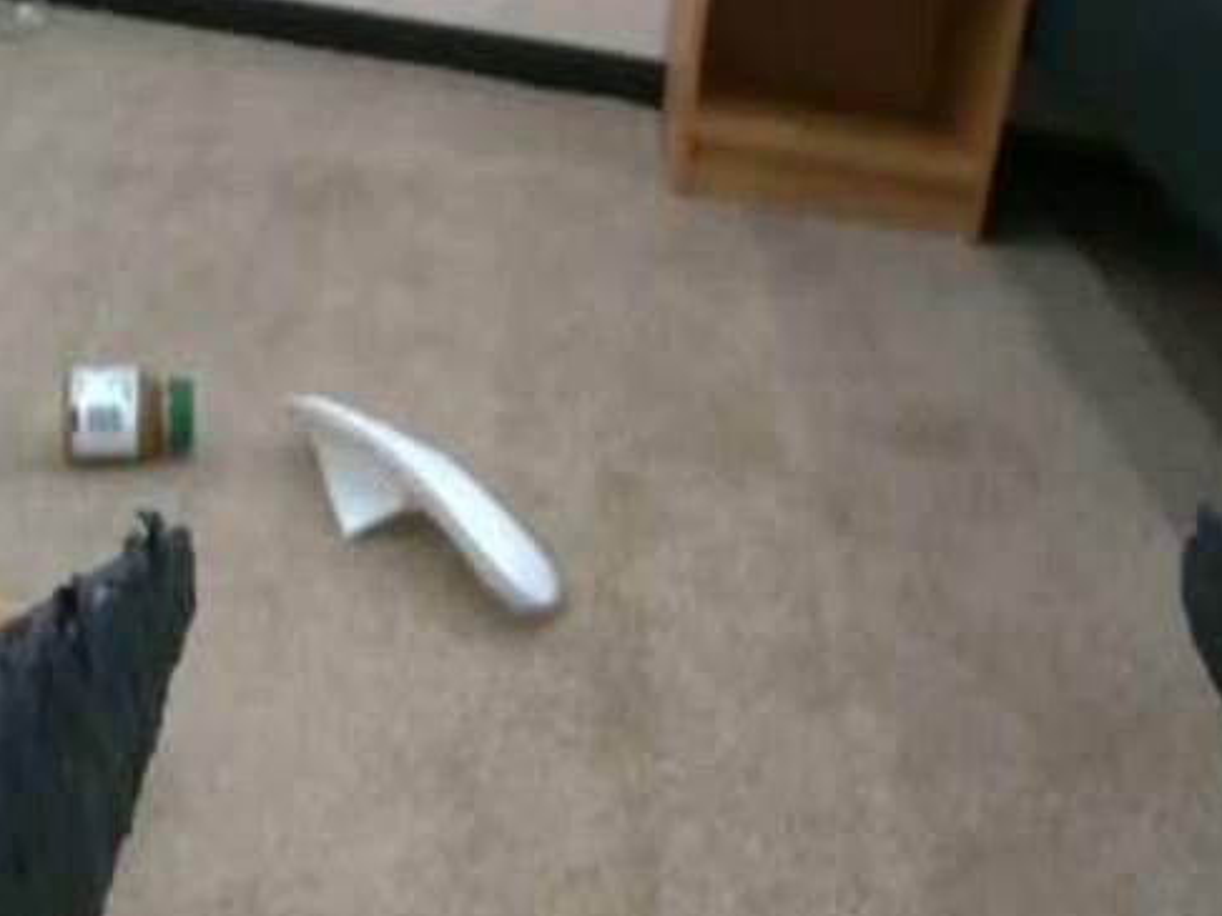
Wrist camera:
How long would the bottle be if I held it up to a ruler in inches? A rough figure will do. -> 4 inches
Tell me how far into the scene the bottle sits, measured from the camera. [inches] A rough figure will do. -> 36 inches
